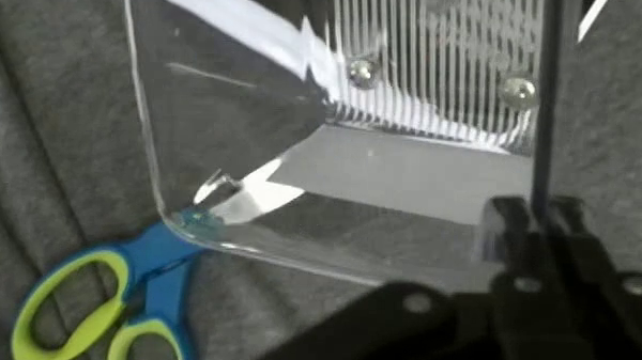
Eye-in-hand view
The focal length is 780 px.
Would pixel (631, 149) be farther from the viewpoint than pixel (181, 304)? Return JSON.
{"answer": false}

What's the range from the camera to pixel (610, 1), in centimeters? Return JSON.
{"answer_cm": 30.0}

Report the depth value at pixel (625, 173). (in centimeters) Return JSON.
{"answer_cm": 31.5}

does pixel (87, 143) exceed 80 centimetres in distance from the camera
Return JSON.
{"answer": false}

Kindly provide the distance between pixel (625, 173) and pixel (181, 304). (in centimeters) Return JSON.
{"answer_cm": 21.0}

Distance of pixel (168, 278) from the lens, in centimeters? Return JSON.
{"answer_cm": 37.4}

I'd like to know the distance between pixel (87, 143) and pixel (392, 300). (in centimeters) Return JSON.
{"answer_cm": 28.7}

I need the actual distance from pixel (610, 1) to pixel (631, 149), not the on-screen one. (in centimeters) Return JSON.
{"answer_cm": 6.1}

